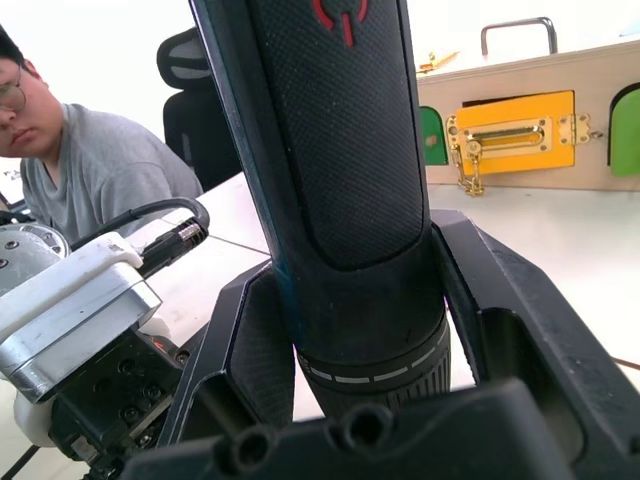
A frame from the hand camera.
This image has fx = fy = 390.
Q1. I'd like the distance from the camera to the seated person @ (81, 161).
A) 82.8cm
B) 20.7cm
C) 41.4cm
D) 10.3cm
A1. A

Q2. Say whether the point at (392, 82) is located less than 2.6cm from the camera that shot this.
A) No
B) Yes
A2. A

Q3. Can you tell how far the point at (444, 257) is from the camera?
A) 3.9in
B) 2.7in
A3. B

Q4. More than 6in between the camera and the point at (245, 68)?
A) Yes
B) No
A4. B

